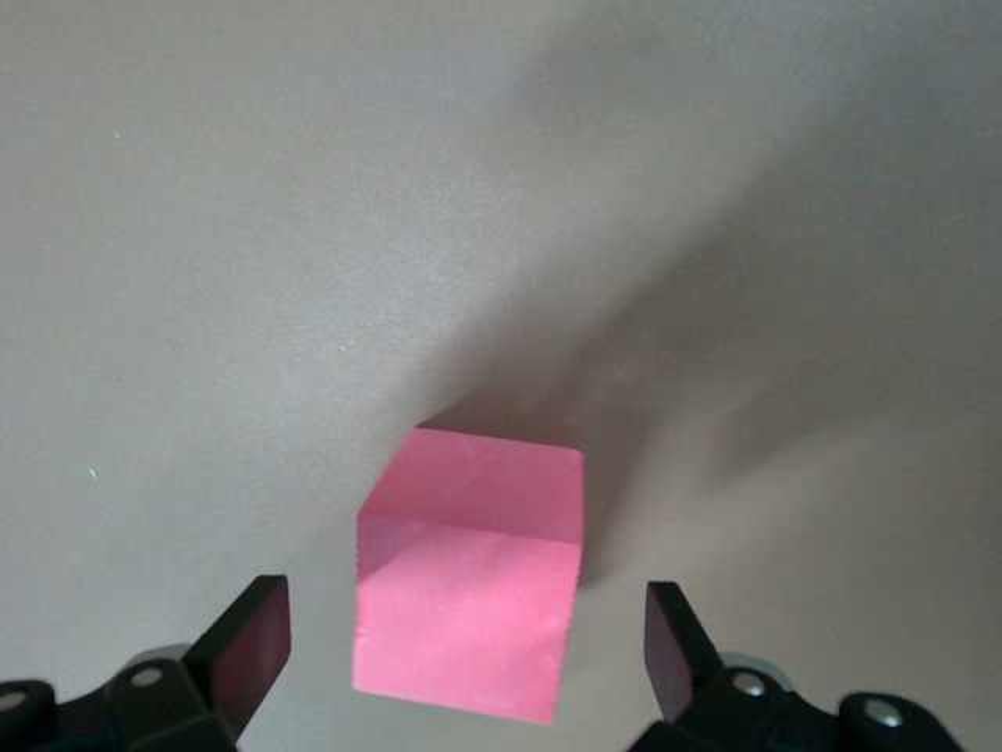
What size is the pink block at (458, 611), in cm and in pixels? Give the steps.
Real size ≈ 8.0 cm
Edge pixels: (445, 706), (484, 437)
Size in pixels = sqrt((484 - 445)^2 + (706 - 437)^2) = 272 px
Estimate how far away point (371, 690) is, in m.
0.173
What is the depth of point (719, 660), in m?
0.117
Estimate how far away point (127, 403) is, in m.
0.222
